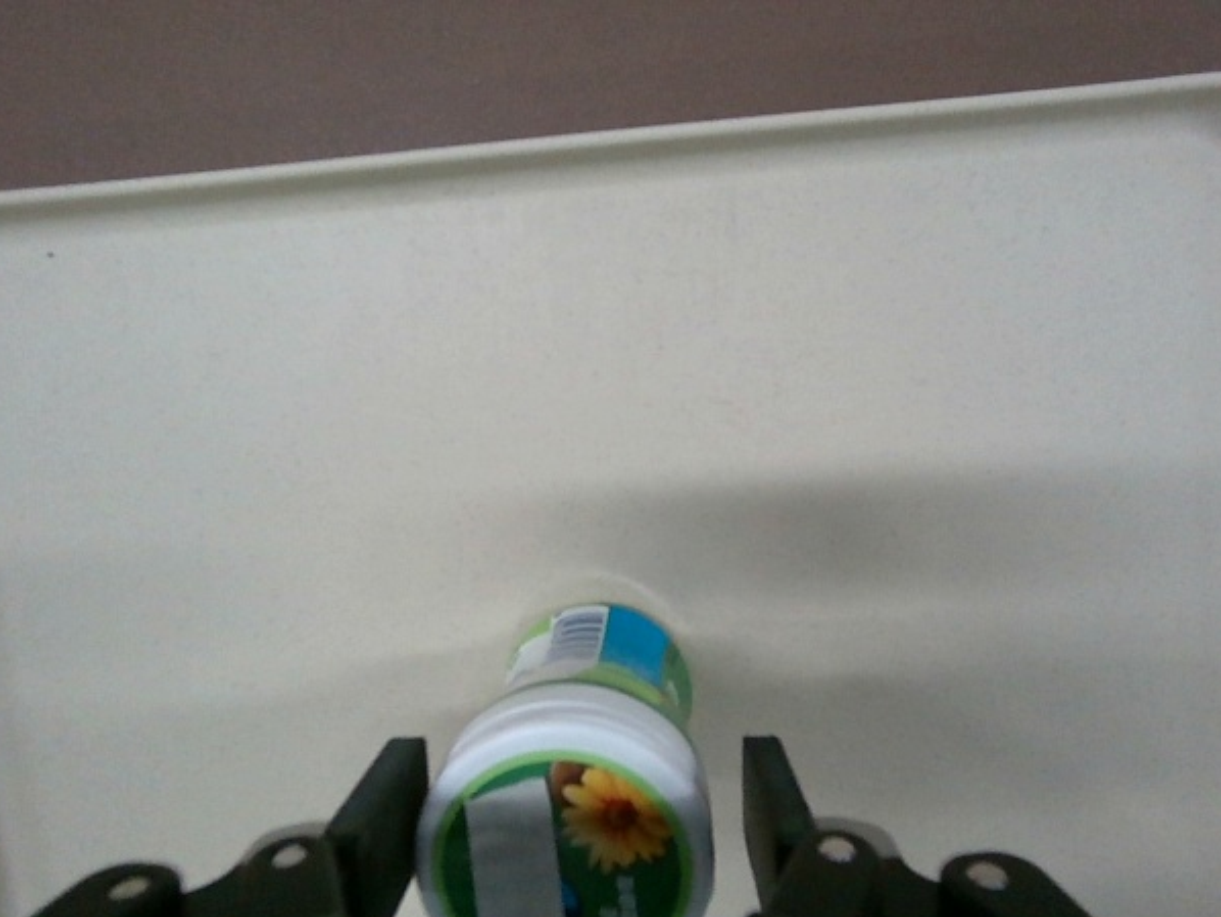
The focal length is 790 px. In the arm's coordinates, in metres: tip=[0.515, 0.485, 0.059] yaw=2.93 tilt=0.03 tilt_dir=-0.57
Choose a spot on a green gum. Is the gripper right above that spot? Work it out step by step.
Green gum: at (578, 826)
Where the gripper would land: (587, 761)
Error right in the image ≈ 0.000 m
Error up in the image ≈ -0.004 m
Image right, in the arm's axes = (cos(yaw), sin(yaw)) = (cos(2.93), sin(2.93)) = (-0.978, 0.210)
Image up, in the arm's axes = (-sin(yaw), cos(yaw)) = (-0.210, -0.978)
Move = error right * image right + error up * image up = 0.000 * (-0.978, 0.210) + (-0.004) * (-0.210, -0.978) = (0.001, 0.004) m
New position = tip + move = (0.515, 0.485) + (0.001, 0.004) = (0.516, 0.489) m
Length of the move = sqrt(0.001^2 + 0.004^2) = 0.004 m
Lined up (within 0.02 m)? 0.004 < 0.02, so yes
